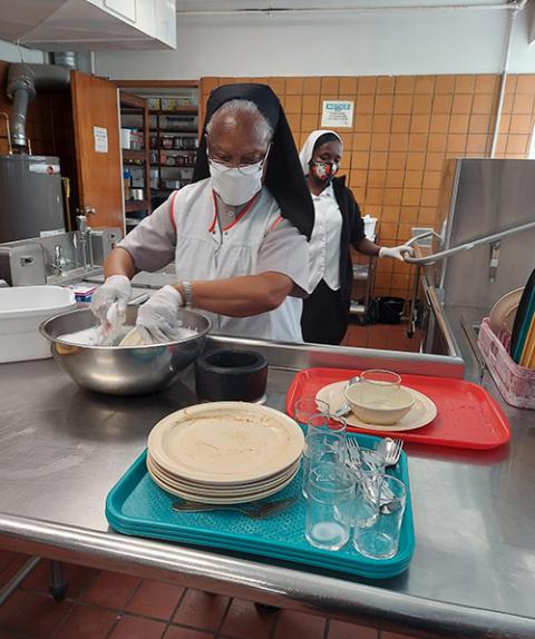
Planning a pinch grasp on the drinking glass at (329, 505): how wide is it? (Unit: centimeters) 6.5 centimetres, roughly.
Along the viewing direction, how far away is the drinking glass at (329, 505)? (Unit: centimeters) Around 97.2 centimetres.
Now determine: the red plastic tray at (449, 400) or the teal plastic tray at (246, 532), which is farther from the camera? That's the red plastic tray.
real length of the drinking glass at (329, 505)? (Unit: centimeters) Best guess, 12.2 centimetres.
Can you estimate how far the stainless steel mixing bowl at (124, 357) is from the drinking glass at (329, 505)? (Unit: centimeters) About 51.0 centimetres apart.
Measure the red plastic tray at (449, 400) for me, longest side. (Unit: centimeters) around 43.6 centimetres
